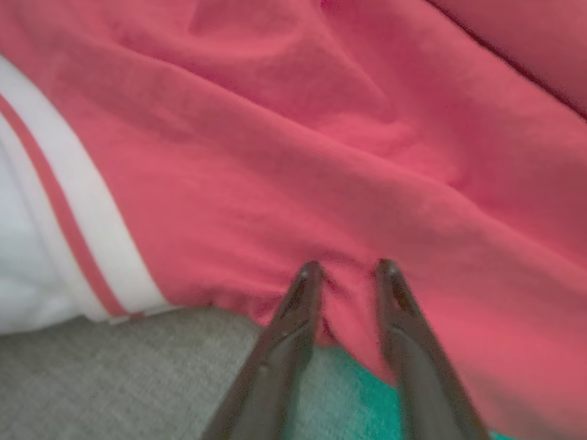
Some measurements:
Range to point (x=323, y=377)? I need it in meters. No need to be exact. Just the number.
0.09
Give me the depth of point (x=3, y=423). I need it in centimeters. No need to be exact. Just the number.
9
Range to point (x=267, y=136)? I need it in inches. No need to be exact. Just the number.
4
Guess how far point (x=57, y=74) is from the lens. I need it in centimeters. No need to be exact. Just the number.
12
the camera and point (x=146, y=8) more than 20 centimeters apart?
no
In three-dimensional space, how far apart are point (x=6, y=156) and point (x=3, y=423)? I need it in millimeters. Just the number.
72
